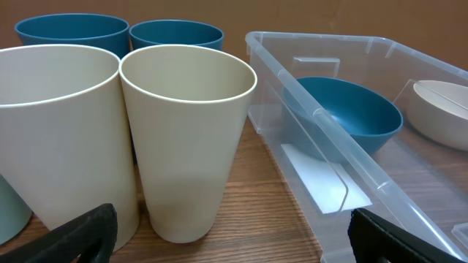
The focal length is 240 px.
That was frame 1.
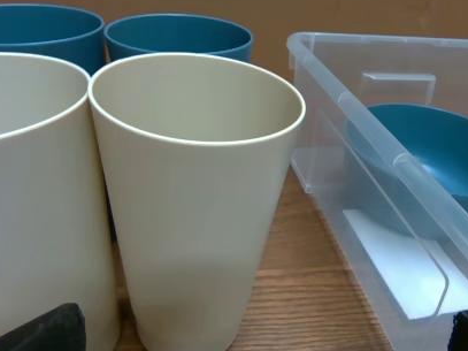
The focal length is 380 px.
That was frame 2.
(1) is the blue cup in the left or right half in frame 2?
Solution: left
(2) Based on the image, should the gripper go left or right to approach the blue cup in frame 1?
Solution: left
